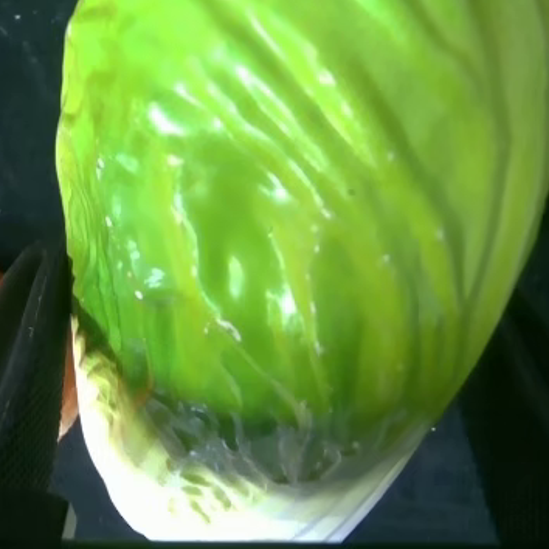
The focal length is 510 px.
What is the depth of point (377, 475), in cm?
8.6
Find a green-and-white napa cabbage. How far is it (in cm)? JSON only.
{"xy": [314, 193], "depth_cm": 6.7}
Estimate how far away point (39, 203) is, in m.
0.152
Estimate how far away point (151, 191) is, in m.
0.075
